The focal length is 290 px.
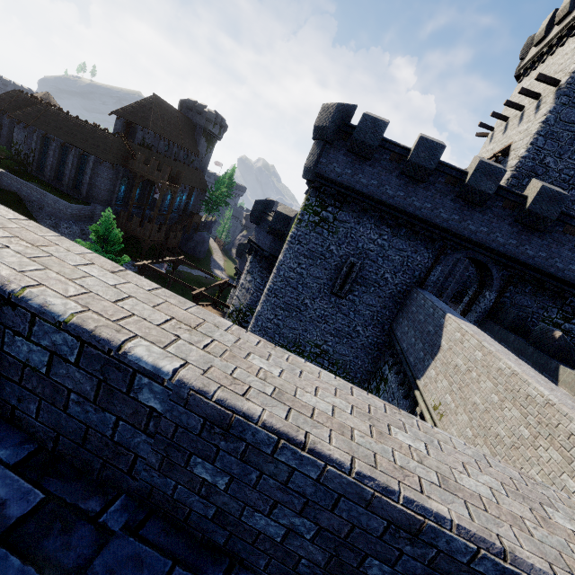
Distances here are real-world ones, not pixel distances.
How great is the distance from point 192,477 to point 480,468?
2.03 metres

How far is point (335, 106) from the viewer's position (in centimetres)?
1449

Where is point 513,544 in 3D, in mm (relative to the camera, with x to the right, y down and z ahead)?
(1230, 1396, 1564)

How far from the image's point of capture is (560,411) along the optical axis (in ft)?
16.0

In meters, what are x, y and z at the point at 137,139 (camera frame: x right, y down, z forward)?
(-23.49, -23.07, 44.88)

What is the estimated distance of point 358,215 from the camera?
52.6 feet

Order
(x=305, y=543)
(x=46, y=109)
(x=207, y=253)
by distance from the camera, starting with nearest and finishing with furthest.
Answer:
1. (x=305, y=543)
2. (x=46, y=109)
3. (x=207, y=253)

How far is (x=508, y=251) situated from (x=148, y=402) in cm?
1775

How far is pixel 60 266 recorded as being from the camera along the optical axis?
2.26 metres

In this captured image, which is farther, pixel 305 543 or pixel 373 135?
pixel 373 135

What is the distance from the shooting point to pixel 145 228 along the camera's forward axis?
39.8 metres

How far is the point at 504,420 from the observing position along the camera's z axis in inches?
232

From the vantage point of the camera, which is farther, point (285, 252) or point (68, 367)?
point (285, 252)

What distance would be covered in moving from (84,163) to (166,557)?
1887 inches

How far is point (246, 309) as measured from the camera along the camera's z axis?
23453 mm

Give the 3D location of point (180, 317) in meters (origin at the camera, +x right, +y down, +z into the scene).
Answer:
(-0.86, 0.24, 2.30)

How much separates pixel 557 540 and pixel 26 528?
122 inches

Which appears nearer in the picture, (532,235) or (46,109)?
(532,235)

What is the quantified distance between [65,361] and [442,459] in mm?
2604

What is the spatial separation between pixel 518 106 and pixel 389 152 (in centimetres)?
1460

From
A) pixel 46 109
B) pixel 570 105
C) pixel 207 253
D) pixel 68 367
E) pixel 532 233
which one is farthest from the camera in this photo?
pixel 207 253

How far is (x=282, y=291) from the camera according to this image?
1788cm

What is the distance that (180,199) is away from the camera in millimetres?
55094
